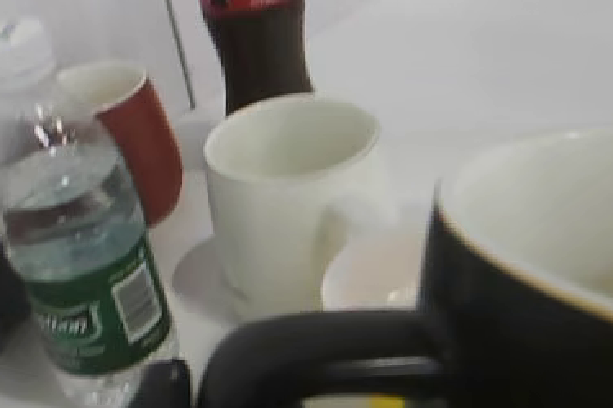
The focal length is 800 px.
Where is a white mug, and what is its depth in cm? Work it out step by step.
Location: (299, 197)
Endpoints: (214, 218), (386, 187)
Span in pixels = √((386 − 214)² + (218 − 187)²) = 175 px
True span ≈ 8.0 cm
Depth = focal length × true span ÷ span in pixels = 800 × 8.0 ÷ 175 = 36.6 cm
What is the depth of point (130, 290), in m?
0.333
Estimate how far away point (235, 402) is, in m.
0.090
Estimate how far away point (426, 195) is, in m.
0.460
